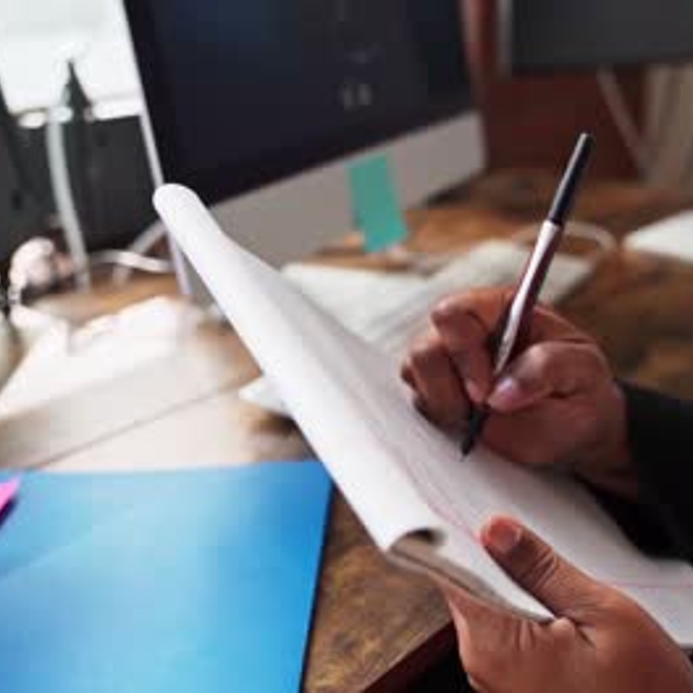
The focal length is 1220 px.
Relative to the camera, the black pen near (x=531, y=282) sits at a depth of 52 centimetres.
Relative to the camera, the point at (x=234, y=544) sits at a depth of 51 centimetres.
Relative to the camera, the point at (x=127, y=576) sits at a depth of 49 centimetres.
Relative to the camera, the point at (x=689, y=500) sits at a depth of 58 centimetres.
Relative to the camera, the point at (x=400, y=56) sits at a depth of 78 centimetres.
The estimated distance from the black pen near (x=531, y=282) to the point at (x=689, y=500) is 14 centimetres.
